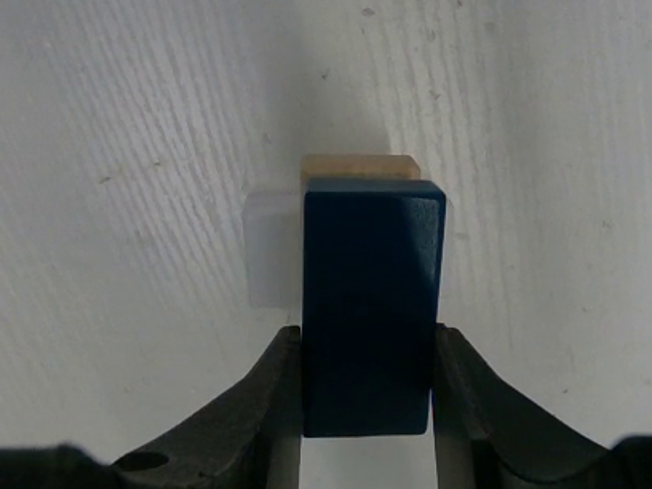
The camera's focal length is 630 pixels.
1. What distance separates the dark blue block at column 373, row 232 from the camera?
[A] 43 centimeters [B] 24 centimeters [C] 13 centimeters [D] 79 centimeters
C
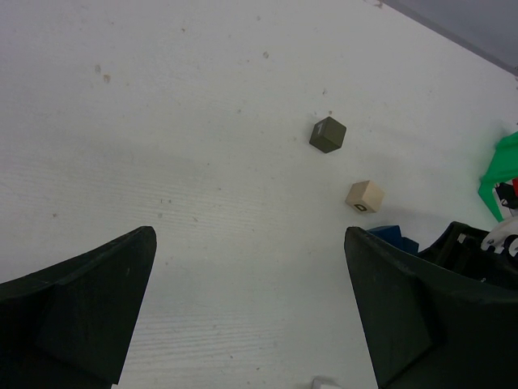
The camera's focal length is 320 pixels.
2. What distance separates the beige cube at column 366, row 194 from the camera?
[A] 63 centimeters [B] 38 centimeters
B
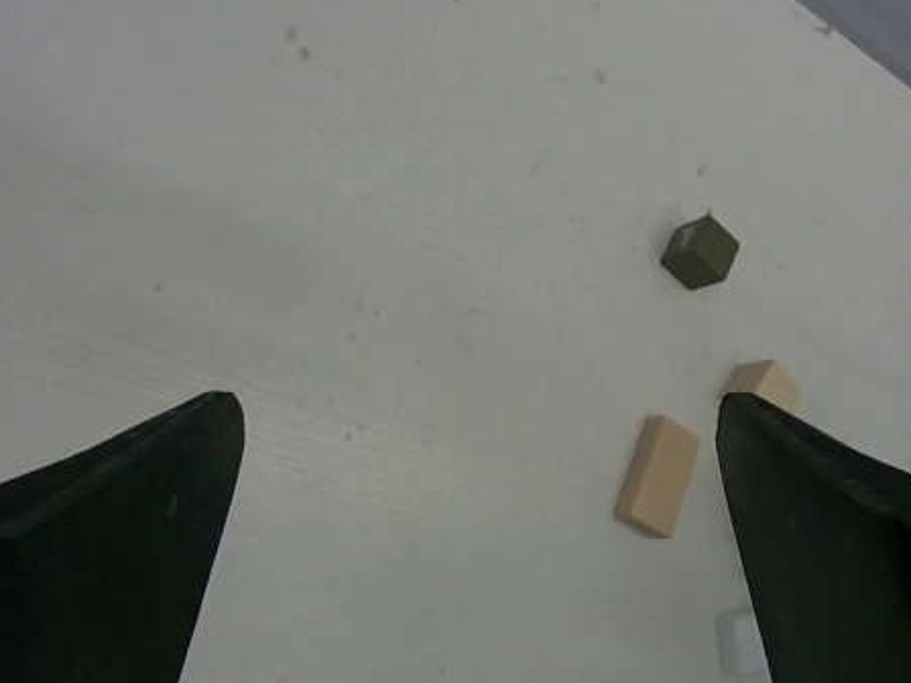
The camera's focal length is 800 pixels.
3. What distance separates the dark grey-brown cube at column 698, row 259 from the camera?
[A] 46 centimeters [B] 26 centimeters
A
